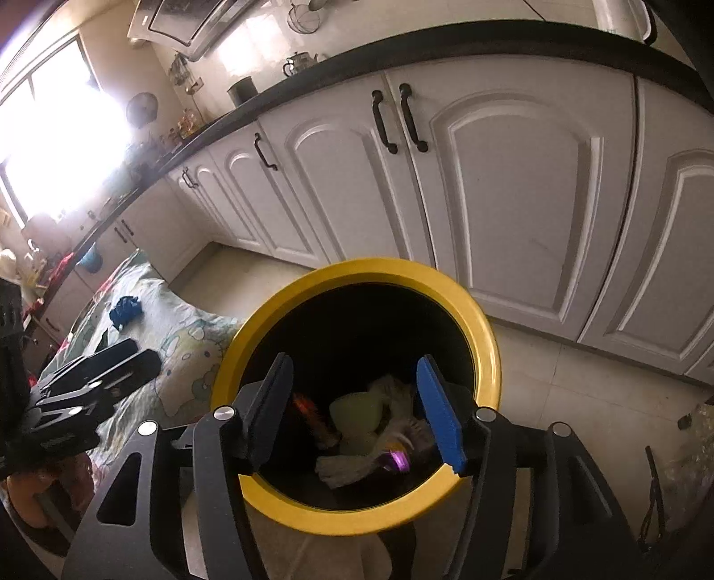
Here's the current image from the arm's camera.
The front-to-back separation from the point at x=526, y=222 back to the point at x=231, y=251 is 122.1 cm.
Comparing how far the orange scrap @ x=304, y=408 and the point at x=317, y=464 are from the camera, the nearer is the point at x=317, y=464.
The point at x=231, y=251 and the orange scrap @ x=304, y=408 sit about 152.1 cm from each other.
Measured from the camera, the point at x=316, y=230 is 83.0 cm away.
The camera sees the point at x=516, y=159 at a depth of 33.0 cm.
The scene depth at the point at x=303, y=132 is 54.1 cm.
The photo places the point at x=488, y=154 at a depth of 35.5 cm.
